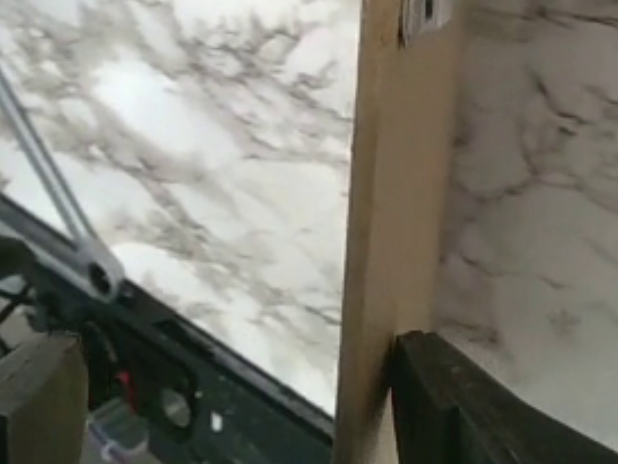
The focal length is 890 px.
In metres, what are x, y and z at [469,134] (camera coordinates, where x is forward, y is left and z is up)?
(0.401, -0.072, 0.044)

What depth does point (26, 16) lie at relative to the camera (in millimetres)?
597

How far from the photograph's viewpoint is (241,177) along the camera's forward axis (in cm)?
51.4

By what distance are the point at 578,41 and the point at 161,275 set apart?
0.342m

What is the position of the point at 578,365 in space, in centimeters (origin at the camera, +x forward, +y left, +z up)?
(40.8, -12.2, -6.1)

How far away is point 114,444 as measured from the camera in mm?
738

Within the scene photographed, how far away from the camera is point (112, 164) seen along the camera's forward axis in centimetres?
59.4

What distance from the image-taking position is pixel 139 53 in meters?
0.532

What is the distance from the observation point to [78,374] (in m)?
0.138

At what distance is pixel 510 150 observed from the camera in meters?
0.390

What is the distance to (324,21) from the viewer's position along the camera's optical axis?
431 mm

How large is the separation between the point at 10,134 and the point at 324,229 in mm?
309

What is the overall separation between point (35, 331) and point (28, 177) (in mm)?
137

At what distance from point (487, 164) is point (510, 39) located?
5.8cm

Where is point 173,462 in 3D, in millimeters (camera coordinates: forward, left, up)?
(683, 105, -178)

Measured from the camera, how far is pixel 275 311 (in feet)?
1.769

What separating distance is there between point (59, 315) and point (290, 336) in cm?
24.6

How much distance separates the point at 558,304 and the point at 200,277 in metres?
0.251
